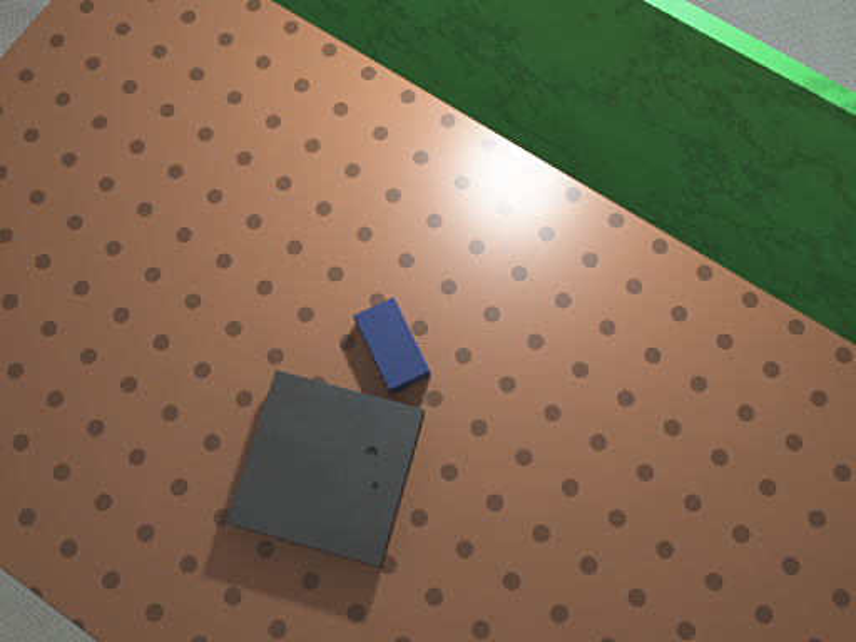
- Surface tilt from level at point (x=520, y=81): 90°
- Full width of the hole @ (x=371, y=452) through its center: 0.5 in
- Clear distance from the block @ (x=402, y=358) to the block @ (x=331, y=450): 0.4 in
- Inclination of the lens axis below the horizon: 74°
